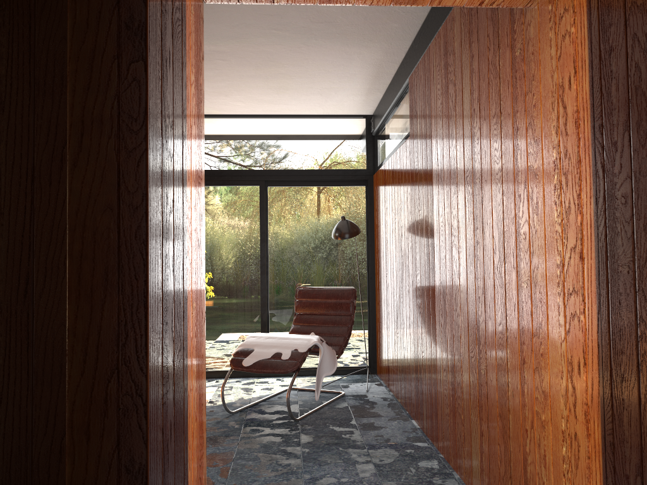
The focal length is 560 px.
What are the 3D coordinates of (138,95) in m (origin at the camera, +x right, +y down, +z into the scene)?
(-0.36, -0.28, 1.08)

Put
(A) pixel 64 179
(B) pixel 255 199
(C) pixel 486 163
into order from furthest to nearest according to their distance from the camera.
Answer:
1. (B) pixel 255 199
2. (C) pixel 486 163
3. (A) pixel 64 179

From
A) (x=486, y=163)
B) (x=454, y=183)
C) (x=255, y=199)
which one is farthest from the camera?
(x=255, y=199)

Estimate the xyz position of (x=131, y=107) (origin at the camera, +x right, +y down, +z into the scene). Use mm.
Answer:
(-370, -261, 1082)

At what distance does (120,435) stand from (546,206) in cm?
144

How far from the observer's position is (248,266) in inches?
216

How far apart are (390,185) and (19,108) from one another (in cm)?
335

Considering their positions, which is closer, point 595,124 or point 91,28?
point 91,28

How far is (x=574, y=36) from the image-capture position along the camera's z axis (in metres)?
1.65

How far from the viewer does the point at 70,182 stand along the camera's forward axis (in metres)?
1.07

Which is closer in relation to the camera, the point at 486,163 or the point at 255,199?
the point at 486,163

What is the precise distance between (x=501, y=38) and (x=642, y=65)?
37.5 inches

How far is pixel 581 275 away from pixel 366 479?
5.58ft

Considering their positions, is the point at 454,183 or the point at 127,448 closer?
the point at 127,448

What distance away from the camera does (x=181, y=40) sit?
4.70 ft

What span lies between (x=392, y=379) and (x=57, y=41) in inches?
148

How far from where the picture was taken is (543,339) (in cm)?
188

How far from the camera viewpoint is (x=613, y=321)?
4.81ft

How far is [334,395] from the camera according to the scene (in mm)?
4654

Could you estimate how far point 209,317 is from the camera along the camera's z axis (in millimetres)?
5446

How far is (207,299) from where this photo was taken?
546 cm

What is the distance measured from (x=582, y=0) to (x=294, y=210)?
4.13 m

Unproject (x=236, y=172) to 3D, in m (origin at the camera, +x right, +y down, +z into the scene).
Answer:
(-0.85, -0.69, 5.50)
